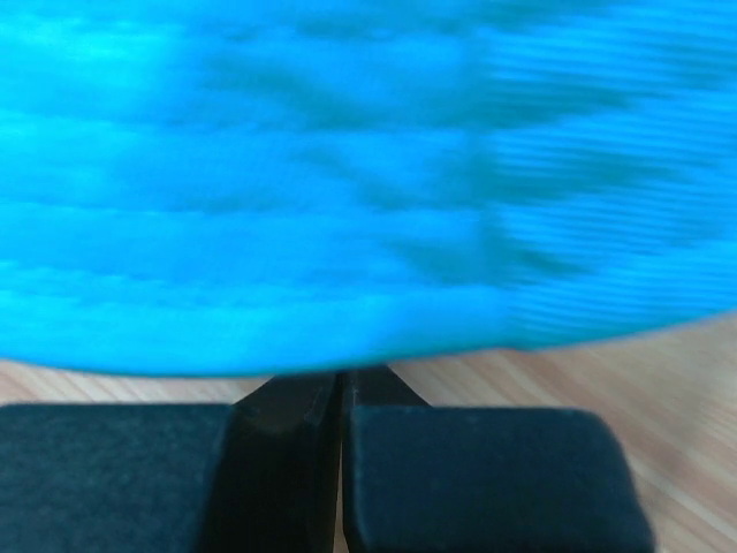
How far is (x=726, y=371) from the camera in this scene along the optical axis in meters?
0.152

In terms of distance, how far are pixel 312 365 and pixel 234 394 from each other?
0.059 meters

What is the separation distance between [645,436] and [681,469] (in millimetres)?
13

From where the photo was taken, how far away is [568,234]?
114mm

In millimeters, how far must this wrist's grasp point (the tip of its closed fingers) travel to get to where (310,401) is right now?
68

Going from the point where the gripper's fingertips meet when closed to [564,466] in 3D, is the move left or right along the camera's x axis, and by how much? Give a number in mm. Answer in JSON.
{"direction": "right", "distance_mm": 20}

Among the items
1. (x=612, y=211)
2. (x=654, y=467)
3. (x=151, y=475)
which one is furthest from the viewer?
(x=654, y=467)

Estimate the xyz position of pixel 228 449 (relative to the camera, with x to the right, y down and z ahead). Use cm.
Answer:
(-1.1, 1.4, 3.5)

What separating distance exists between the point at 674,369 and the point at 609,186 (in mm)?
79

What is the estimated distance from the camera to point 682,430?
0.474 feet

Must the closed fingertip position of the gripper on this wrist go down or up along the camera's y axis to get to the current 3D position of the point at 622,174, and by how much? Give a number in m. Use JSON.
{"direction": "up", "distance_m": 0.045}

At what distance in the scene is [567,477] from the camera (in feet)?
0.099

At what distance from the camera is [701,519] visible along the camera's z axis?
0.135 meters

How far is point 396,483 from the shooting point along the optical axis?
0.098ft

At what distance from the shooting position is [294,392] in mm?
87

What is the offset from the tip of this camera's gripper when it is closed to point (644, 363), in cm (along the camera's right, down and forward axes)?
(10.3, 1.1, 0.4)

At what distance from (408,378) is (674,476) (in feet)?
0.290

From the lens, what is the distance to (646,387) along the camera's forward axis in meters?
0.150

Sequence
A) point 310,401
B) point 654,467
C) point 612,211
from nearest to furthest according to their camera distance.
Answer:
point 310,401
point 612,211
point 654,467

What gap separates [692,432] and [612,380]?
29mm

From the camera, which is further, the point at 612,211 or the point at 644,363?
the point at 644,363

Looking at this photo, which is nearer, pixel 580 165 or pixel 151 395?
pixel 580 165

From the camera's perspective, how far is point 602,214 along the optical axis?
0.376ft

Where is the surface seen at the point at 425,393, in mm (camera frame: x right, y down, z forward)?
(20, 40, 149)

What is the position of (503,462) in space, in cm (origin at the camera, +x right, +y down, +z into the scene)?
(1.0, 1.3, 3.1)

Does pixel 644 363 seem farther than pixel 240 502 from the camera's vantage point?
Yes
